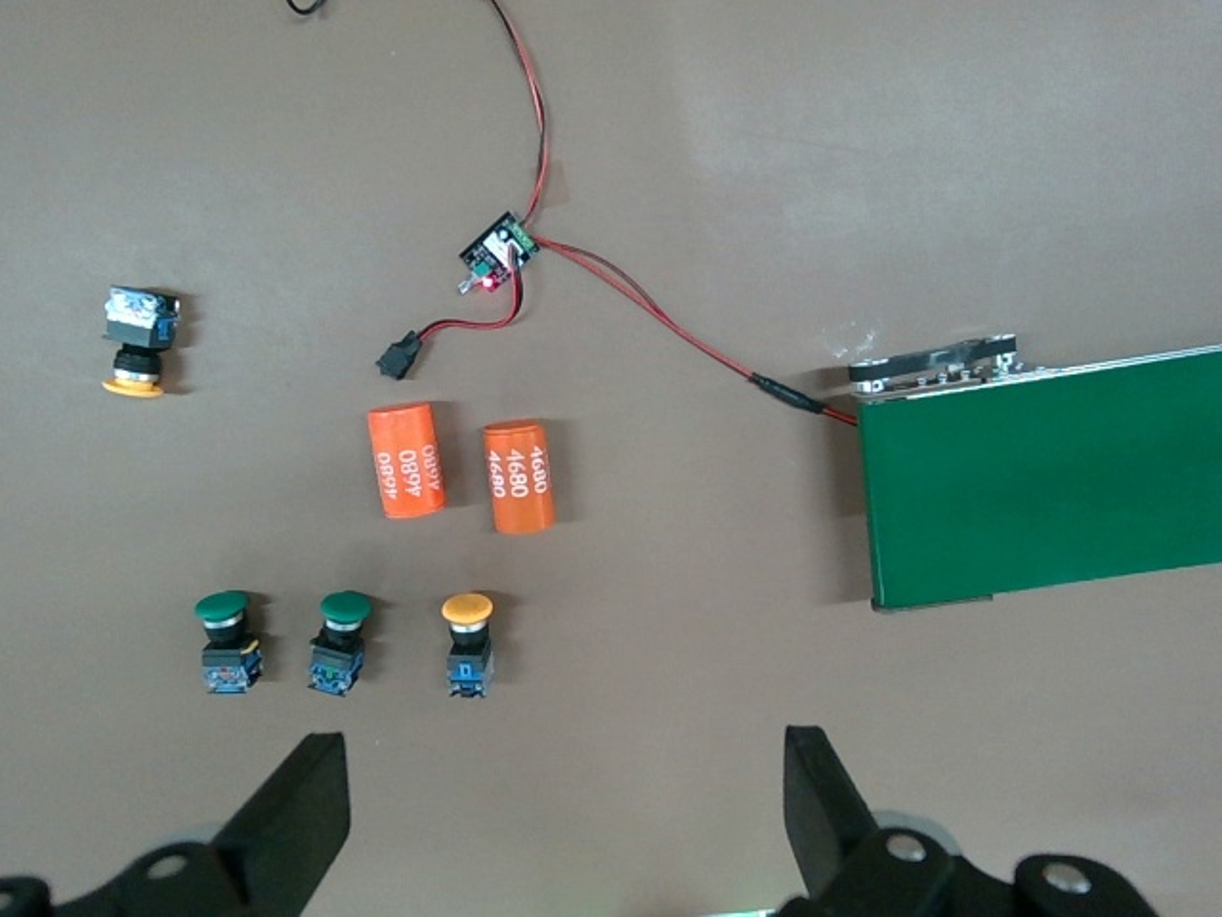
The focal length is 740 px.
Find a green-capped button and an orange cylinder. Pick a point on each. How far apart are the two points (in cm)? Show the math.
Green-capped button: at (346, 610), depth ≈ 58.6 cm
Orange cylinder: at (516, 444), depth ≈ 53.9 cm
Gap in the image plane ≈ 19.3 cm
Depth gap = 58.6 - 53.9 = 4.7 cm
Distance = √(gap in the image plane² + depth gap²) = √(19.3² + 4.7²) = 19.9 cm
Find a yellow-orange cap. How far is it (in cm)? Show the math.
Pixel: (468, 610)
Opposite edges: (442, 609), (491, 609)
Size in pixels = 491 - 442 = 49 px
True size ≈ 3.9 cm
Distance from the camera = focal length × true size / size in pixels = 740 × 3.9 / 49 = 58.9 cm
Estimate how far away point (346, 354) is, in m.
0.57
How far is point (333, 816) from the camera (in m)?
0.14
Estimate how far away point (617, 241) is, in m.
0.54
